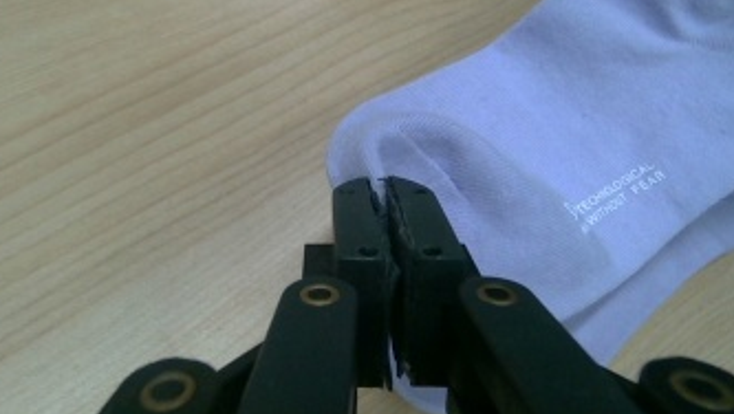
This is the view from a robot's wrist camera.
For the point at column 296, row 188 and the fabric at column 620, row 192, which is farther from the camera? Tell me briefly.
Probably the point at column 296, row 188.
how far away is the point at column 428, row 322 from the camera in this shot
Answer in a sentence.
The camera is 3.1 inches from the point at column 428, row 322.
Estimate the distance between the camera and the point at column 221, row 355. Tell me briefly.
Approximately 6.0 inches.
